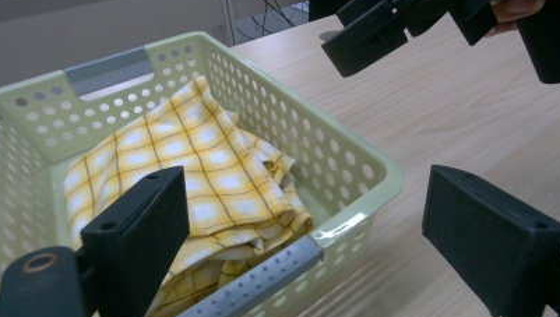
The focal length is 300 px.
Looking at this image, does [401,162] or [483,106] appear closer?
[401,162]

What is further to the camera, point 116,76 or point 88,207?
point 116,76

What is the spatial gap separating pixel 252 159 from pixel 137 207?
16.3cm

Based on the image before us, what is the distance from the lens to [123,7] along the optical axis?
137.9 centimetres

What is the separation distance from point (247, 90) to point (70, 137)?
196 mm

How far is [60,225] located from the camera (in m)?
0.253

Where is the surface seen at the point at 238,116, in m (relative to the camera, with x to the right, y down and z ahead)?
(-0.043, -0.043, 0.311)

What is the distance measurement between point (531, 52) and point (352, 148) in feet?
0.398

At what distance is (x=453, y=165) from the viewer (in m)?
0.270

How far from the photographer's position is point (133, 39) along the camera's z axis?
1490 mm

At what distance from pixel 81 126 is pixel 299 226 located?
0.259m

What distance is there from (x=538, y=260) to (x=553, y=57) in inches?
6.71

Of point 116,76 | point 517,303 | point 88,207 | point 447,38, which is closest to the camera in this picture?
point 517,303

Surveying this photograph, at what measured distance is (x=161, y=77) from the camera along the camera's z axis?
33.8 centimetres

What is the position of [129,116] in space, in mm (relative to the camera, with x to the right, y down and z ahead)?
(-168, -47, 339)

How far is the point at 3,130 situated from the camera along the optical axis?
25.6cm

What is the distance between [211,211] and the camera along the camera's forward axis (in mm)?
193

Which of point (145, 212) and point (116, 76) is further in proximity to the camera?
point (116, 76)

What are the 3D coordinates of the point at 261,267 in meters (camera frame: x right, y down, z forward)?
(-0.007, 0.045, 0.125)

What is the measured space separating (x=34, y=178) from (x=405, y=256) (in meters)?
0.310

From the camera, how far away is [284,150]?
265 millimetres

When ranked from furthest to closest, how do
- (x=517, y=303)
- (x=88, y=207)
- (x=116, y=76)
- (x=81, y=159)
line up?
(x=116, y=76)
(x=81, y=159)
(x=88, y=207)
(x=517, y=303)

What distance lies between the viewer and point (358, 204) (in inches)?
5.73
